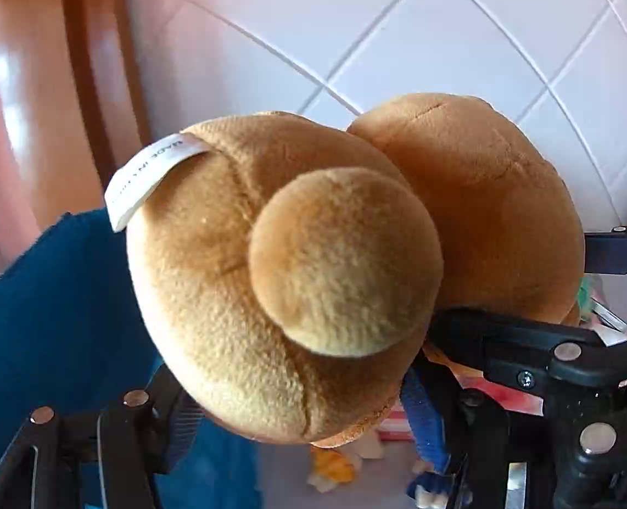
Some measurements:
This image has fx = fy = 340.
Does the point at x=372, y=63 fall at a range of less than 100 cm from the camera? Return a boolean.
True
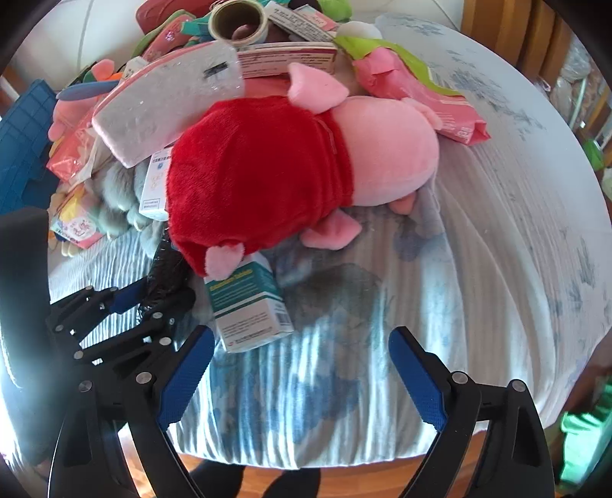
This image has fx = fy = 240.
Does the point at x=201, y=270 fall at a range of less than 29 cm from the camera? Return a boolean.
True
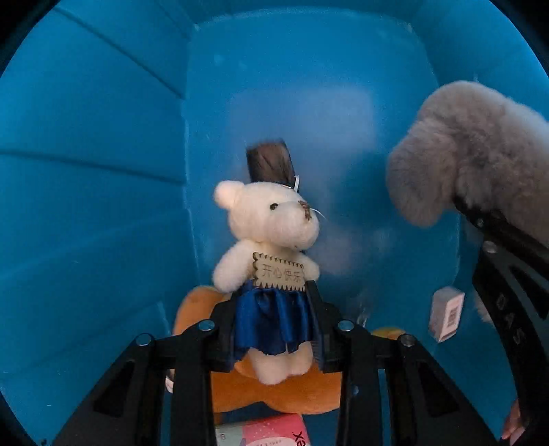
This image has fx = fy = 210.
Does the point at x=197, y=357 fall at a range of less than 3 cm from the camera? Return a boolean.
False
